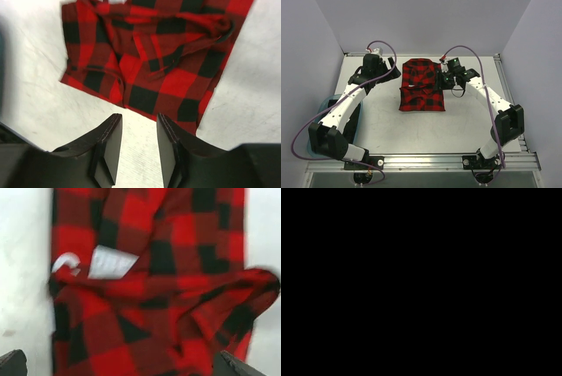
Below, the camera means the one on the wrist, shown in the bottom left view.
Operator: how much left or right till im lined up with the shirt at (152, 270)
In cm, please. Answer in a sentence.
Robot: Measured sideways from the fingers, the position of the shirt at (152, 270) is 2.4 centimetres to the right.
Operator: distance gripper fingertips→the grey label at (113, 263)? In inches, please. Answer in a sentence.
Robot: The gap from the gripper tips to the grey label at (113, 263) is around 9.4 inches.
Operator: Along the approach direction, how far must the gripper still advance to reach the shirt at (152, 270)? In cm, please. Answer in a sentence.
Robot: Projected onto the approach axis, the distance from the fingertips to the shirt at (152, 270) comes to 19.6 centimetres.
